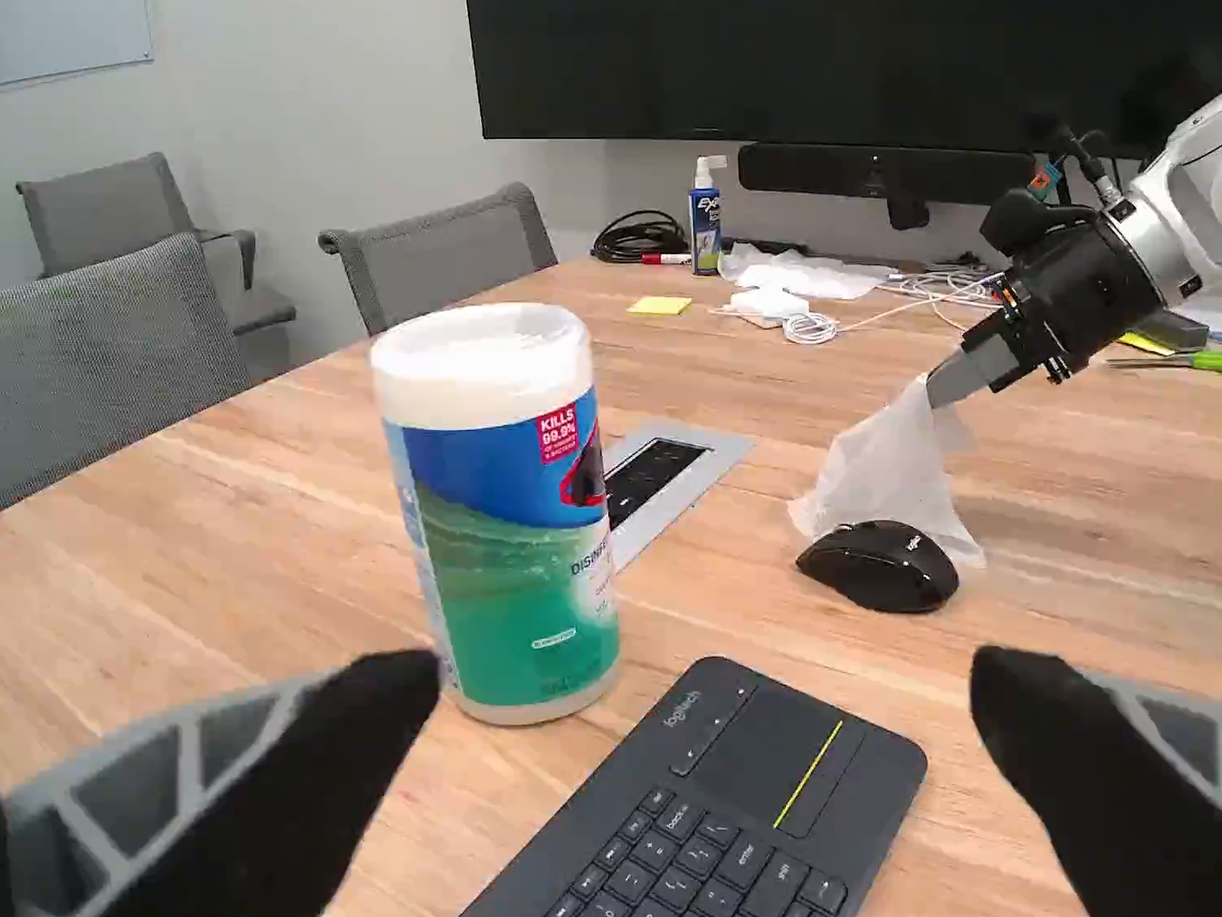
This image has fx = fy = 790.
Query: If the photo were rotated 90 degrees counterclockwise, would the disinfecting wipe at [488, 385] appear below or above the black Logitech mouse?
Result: below
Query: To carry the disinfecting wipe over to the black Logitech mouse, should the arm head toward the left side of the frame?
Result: no
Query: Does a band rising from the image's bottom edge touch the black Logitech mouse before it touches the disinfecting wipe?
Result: yes
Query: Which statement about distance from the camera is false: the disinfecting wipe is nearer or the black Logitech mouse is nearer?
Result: the black Logitech mouse is nearer
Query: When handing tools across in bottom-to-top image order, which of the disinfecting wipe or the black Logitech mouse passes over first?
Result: the black Logitech mouse
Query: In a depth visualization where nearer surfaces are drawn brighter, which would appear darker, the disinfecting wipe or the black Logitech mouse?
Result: the black Logitech mouse
